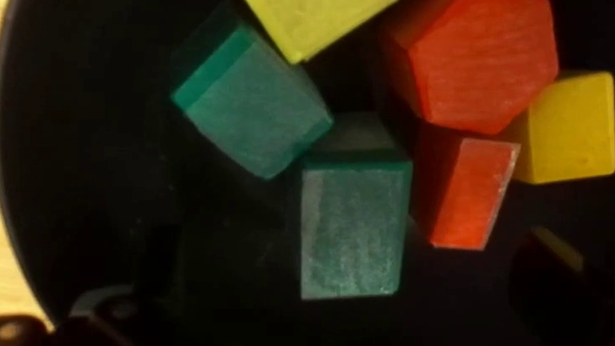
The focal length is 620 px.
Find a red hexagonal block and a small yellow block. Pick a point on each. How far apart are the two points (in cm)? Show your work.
Red hexagonal block: at (481, 53), depth ≈ 14.6 cm
Small yellow block: at (568, 127), depth ≈ 15.9 cm
Offset across the image ≈ 3.1 cm
Depth offset = 15.9 - 14.6 = 1.3 cm
Distance = sqrt(offset across the image^2 + depth offset^2) = sqrt(3.1^2 + 1.3^2) = 3.4 cm
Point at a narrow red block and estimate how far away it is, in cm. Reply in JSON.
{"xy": [471, 194], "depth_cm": 16.0}
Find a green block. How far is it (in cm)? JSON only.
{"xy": [354, 231], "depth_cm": 15.6}
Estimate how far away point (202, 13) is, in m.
0.16
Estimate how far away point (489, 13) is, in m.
0.14
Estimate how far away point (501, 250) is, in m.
0.18
